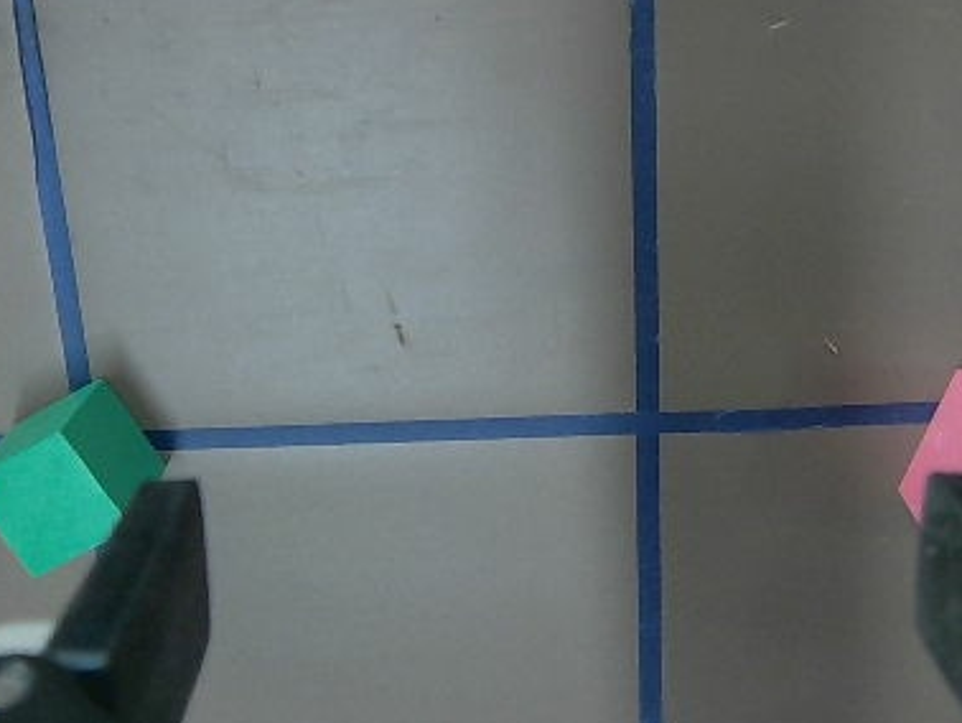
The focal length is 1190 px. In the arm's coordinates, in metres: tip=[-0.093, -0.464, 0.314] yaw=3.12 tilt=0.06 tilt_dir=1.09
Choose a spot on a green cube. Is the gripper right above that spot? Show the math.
Green cube: at (57, 484)
Spot straight below the gripper: (542, 102)
Gap right in the picture ≈ -0.188 m
Gap up in the picture ≈ -0.137 m
Picture right, in the arm's axes = (cos(yaw), sin(yaw)) = (cos(3.12), sin(3.12)) = (-1.000, 0.022)
Picture up, in the arm's axes = (-sin(yaw), cos(yaw)) = (-0.022, -1.000)
Move = gap right × picture right + gap up × picture up = -0.188 × (-1.000, 0.022) + (-0.137) × (-0.022, -1.000) = (0.191, 0.133) m
Goal = tip + move = (-0.093, -0.464) + (0.191, 0.133) = (0.098, -0.331) m
Distance to move = √(0.191² + 0.133²) = 0.233 m
Lined up (within 0.02 m)? 0.233 ≥ 0.02, so no
